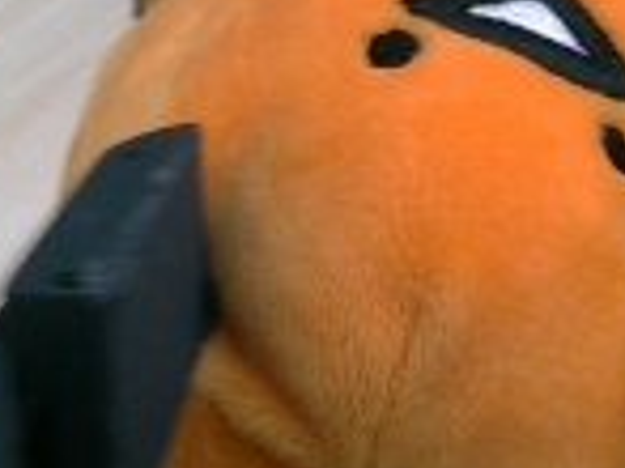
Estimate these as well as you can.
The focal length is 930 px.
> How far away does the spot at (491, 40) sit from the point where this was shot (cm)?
9.3
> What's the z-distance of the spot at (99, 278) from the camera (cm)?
6.7
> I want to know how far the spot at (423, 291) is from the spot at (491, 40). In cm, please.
2.8
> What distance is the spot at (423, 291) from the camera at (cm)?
8.4
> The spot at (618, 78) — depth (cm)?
9.4
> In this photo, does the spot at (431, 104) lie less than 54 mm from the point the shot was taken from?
No.
